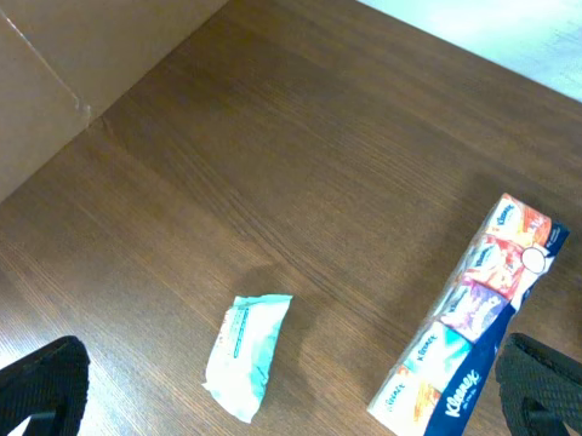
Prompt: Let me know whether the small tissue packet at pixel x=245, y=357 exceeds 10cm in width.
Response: No.

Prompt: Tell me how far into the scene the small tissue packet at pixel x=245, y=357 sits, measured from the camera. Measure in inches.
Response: 15.2in.

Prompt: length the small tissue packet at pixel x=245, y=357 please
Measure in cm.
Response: 11.4cm.

